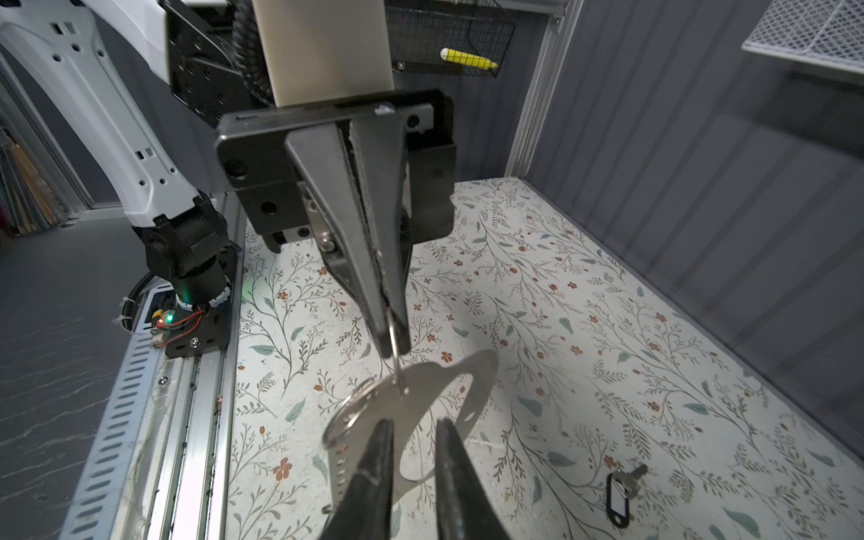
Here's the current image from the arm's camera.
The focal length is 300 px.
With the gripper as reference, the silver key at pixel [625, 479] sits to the right.
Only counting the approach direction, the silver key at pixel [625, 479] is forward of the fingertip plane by 13.5 centimeters.
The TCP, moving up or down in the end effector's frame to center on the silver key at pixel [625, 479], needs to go 26.4 centimeters down.
